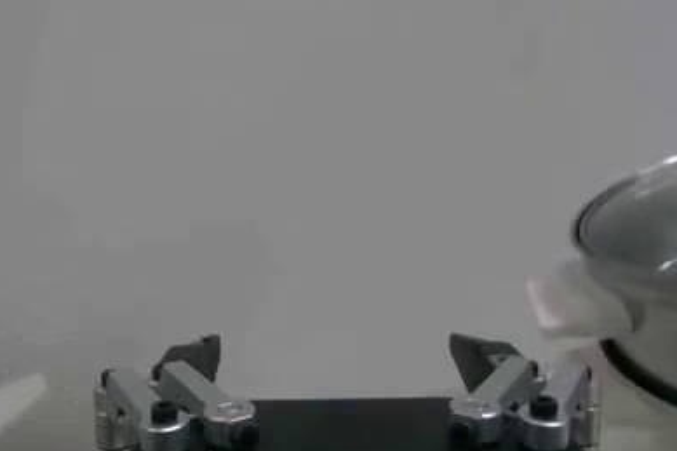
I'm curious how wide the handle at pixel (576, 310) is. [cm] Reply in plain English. 4.1 centimetres, roughly.
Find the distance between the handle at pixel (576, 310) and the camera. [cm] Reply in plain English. I'd say 31.4 centimetres.
